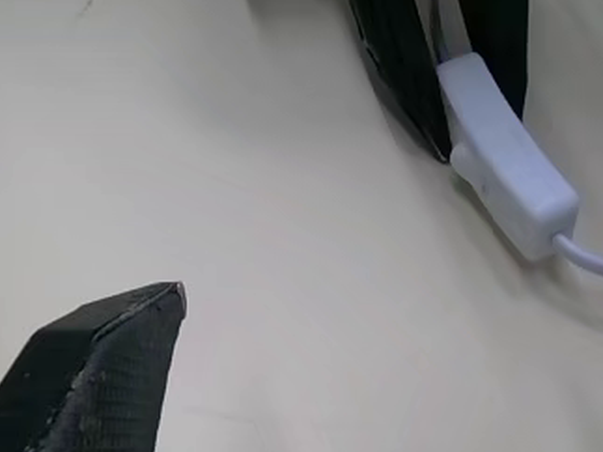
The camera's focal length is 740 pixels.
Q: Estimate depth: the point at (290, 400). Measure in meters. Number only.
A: 0.189
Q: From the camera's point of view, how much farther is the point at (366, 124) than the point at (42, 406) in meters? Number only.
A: 0.161
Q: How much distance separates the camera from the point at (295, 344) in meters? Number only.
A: 0.196
